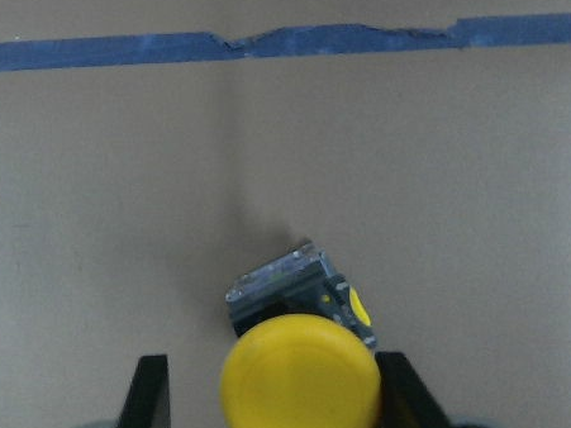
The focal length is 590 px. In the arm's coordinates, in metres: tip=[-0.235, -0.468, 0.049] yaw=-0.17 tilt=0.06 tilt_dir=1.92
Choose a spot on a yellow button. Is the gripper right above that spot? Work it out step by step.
Yellow button: pixel (300, 390)
Going straight down, the gripper lands at: (270, 387)
Gap right in the picture ≈ 0.008 m
Gap up in the picture ≈ 0.003 m
Picture right, in the arm's axes = (cos(yaw), sin(yaw)) = (cos(-0.17), sin(-0.17)) = (0.986, -0.169)
Picture up, in the arm's axes = (-sin(yaw), cos(yaw)) = (0.169, 0.986)
Move = gap right × picture right + gap up × picture up = 0.008 × (0.986, -0.169) + 0.003 × (0.169, 0.986) = (0.008, 0.002) m
Target = tip + move = (-0.235, -0.468) + (0.008, 0.002) = (-0.227, -0.466) m
Length of the move = √(0.008² + 0.002²) = 0.008 m
Lined up (within 0.02 m)? 0.008 < 0.02, so yes
